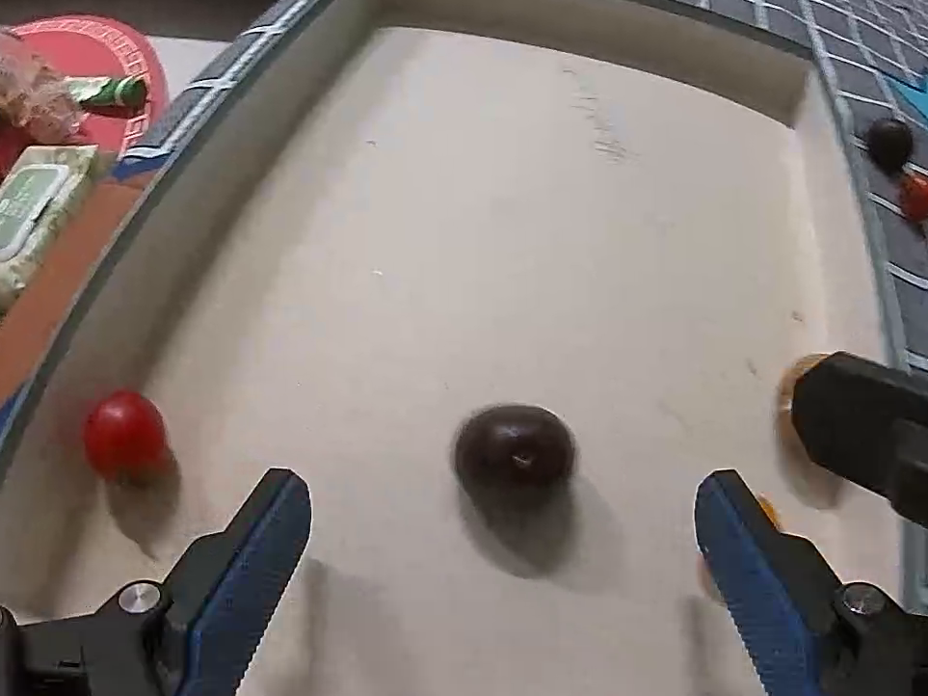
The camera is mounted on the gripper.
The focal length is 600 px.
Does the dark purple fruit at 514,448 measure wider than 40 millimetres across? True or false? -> false
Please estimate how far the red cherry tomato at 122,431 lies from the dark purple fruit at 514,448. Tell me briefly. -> 89 millimetres
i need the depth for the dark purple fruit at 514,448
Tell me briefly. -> Somewhere near 123 millimetres.
